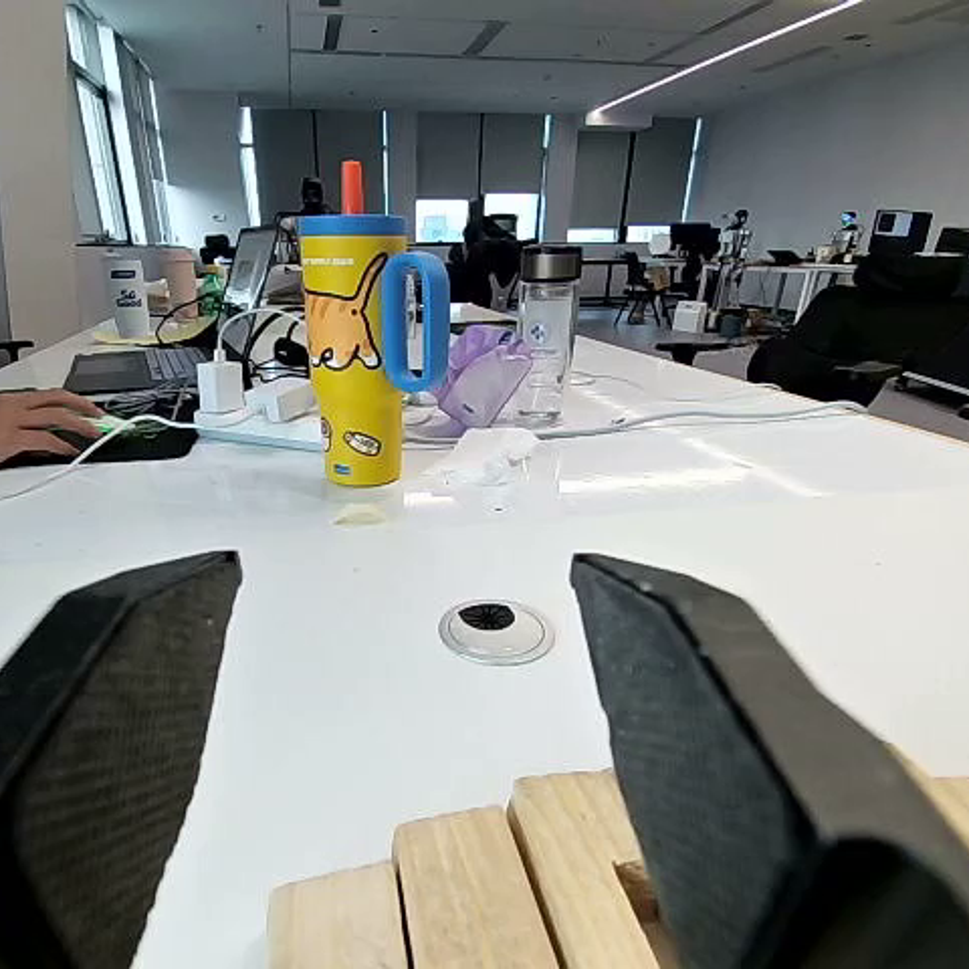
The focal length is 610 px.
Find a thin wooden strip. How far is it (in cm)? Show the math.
Location: (338, 919)
Endpoints: (269, 915), (400, 915)
Apparent span = 400 - 269 = 131 px
Real span ≈ 3.8 cm
Distance from the camera = focal length · real span / apparent span = 610 · 3.8 / 131 = 17.7 cm
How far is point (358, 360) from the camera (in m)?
0.48
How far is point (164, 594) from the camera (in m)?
0.07
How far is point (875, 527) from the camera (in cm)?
43.2
